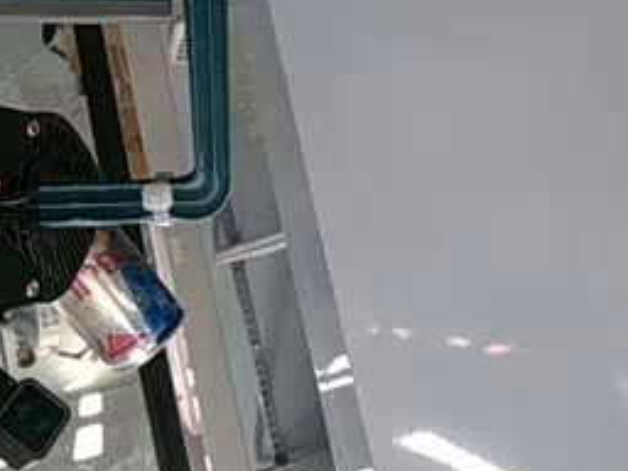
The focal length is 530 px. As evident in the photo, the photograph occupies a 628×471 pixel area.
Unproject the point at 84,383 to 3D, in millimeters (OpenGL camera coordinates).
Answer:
(-340, -220, -770)

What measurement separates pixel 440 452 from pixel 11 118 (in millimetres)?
223

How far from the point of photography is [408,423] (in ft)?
0.817

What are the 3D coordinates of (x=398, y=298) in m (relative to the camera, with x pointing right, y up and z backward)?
(0.039, -0.029, -0.258)

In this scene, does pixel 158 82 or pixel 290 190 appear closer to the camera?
pixel 290 190

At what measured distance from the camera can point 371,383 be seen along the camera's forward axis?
24.6 centimetres

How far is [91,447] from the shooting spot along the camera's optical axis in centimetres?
76.9

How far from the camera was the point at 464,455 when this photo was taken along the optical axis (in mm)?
255

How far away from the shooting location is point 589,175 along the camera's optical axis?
0.991 feet

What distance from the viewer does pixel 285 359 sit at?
2.587 feet

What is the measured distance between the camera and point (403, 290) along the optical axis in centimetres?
26.0

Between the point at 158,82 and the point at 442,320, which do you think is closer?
the point at 442,320

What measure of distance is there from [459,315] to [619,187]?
12.3cm

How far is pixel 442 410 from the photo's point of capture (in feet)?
0.838

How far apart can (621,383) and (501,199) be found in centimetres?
11.0

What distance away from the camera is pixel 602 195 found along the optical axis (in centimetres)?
30.2

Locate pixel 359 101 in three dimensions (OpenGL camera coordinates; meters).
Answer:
(0.023, 0.069, -0.272)

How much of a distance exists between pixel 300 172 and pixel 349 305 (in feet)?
0.224

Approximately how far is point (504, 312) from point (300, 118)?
13.9 cm

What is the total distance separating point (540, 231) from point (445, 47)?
0.363ft
